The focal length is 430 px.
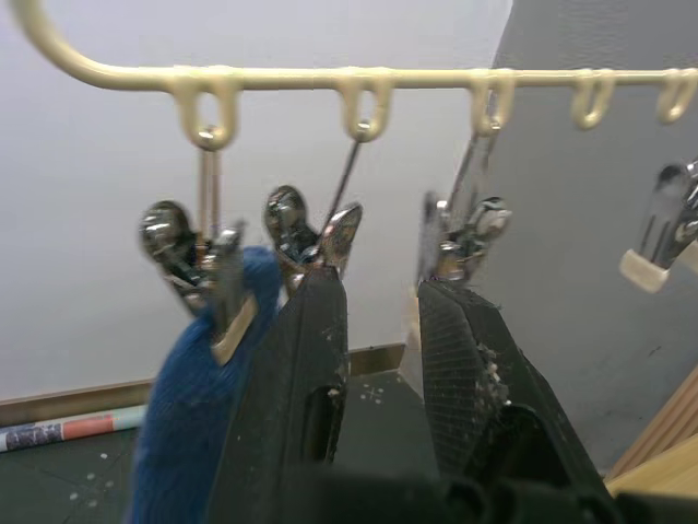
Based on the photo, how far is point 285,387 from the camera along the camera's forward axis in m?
0.064

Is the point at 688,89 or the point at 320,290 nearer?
the point at 320,290

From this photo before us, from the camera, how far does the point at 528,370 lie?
0.233 feet

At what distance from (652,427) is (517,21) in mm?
690

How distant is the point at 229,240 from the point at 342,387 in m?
0.075

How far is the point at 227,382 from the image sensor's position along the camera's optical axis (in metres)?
0.131

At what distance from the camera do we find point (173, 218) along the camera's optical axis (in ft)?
0.429

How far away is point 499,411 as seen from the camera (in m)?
0.064

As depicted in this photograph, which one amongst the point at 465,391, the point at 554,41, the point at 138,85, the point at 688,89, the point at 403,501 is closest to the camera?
the point at 403,501

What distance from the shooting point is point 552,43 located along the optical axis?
73.9cm

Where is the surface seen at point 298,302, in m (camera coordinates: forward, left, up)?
(0.083, 0.010, -0.008)

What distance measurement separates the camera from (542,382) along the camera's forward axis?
0.231 ft

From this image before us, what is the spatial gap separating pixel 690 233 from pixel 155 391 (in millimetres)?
212

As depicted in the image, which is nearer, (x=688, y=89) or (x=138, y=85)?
(x=138, y=85)

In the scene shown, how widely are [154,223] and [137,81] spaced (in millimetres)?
40

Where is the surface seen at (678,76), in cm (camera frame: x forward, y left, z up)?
(18.3, -14.1, 8.0)

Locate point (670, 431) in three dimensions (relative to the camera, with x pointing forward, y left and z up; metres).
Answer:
(0.458, -0.345, -0.182)

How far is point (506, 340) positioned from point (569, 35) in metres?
0.822

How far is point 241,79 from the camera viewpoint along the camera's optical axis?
4.86 inches

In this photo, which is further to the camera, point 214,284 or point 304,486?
point 214,284

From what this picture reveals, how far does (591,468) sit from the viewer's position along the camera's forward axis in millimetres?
61

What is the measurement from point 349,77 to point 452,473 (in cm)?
12.2

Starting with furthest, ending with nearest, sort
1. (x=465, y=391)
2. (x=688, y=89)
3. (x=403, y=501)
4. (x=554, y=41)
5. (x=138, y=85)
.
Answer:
(x=554, y=41) > (x=688, y=89) > (x=138, y=85) > (x=465, y=391) > (x=403, y=501)
